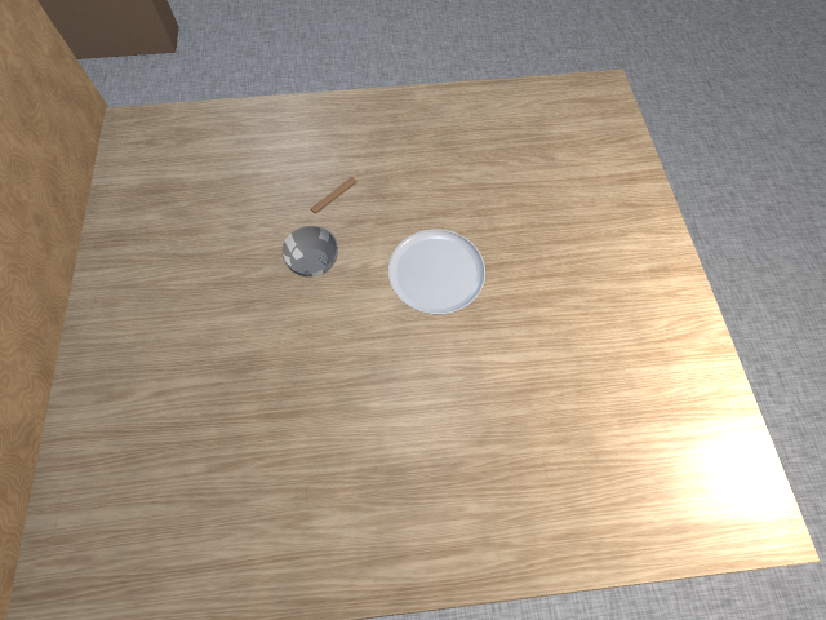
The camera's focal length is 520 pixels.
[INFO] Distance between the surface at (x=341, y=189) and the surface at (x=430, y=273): 10 in
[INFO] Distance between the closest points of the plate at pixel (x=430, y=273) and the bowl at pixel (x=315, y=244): 4 in
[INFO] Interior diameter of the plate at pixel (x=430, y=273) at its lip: 7 in
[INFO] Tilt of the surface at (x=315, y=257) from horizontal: 0 deg
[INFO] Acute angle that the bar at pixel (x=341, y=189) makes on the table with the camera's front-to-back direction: 44 deg
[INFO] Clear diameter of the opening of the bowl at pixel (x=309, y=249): 4 in
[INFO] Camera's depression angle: 65 deg
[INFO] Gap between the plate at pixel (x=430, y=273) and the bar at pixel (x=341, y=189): 7 in
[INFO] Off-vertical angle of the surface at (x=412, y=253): 89 deg
